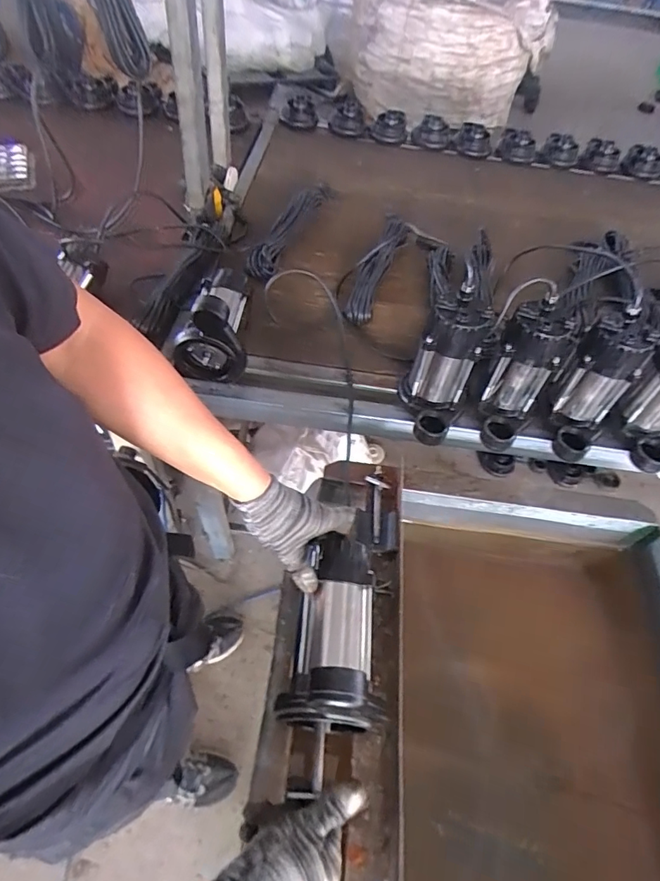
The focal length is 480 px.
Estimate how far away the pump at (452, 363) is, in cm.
77.0
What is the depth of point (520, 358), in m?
0.71
